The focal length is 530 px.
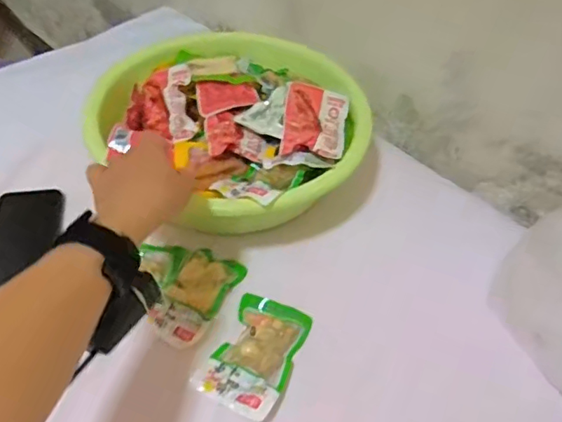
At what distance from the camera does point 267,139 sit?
636 mm

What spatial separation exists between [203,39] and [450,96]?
1.126 ft

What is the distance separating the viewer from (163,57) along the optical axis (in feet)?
2.365

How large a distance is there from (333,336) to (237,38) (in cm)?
43.0

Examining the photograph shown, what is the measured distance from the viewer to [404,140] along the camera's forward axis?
784 mm

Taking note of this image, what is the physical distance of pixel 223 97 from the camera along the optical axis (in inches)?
26.97

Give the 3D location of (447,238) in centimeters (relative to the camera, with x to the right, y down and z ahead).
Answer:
(23.2, 3.9, 74.0)

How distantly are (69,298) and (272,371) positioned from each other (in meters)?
0.249

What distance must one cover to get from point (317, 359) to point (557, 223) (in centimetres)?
28.0

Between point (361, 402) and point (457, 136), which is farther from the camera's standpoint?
point (457, 136)

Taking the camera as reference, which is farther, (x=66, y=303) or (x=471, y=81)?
(x=471, y=81)

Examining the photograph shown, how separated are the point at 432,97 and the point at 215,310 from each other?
16.27 inches

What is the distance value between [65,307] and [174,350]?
0.736ft

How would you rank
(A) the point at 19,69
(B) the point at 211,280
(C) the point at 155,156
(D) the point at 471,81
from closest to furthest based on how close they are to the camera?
(C) the point at 155,156 → (B) the point at 211,280 → (D) the point at 471,81 → (A) the point at 19,69

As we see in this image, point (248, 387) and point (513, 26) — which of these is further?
point (513, 26)

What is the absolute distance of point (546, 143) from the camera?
61.3 cm

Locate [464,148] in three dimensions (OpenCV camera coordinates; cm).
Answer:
(24.8, -8.4, 71.5)

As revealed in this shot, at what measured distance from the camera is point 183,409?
0.499 m

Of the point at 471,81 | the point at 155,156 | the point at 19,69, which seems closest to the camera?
the point at 155,156

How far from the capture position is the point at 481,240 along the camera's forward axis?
2.338ft

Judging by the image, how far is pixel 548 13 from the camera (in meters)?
0.583

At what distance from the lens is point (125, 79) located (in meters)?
0.681

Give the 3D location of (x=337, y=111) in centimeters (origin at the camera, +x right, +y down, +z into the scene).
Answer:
(7.1, -12.4, 66.6)
